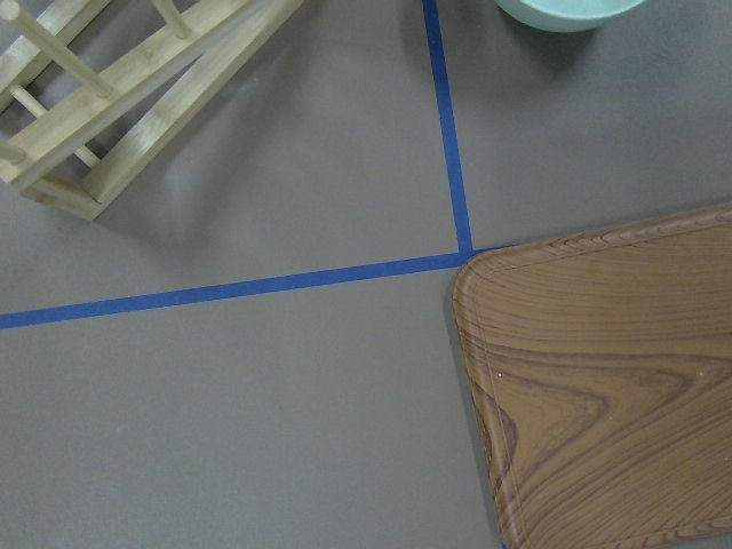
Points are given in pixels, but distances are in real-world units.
The direct distance between pixel (284, 221) and pixel (471, 496) works out to 22.9 cm.
Pixel (284, 221) has a depth from the camera of 37.3 cm.
The straight-line distance between pixel (114, 436) and pixel (639, 183) is 40.5 cm.
Between pixel (690, 85) and pixel (516, 156), the distance is 13.6 cm.
The camera sees pixel (690, 85) at a depth of 37.8 cm.
The range from the camera to pixel (639, 183) is 37.4 cm.
